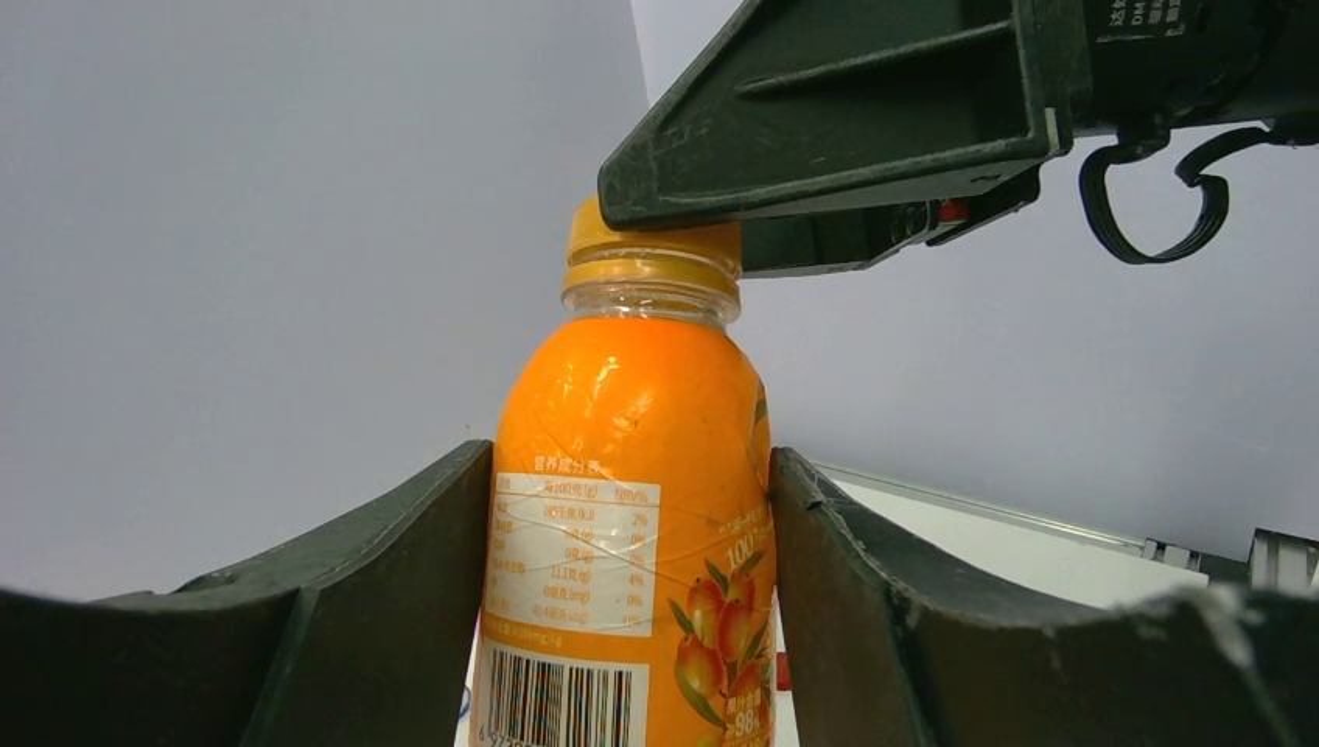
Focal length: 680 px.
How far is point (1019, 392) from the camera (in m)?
0.81
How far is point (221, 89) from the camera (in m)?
0.56
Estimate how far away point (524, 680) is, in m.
0.12
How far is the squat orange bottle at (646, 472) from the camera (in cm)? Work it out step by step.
Physical size ≈ 5.2 cm
Opposite edges: (493, 471), (768, 473)
Size in pixels = sqrt((768 - 493)^2 + (473 - 471)^2) = 275 px
Distance from the camera = focal length * physical size / size in pixels = 680 * 5.2 / 275 = 12.9 cm
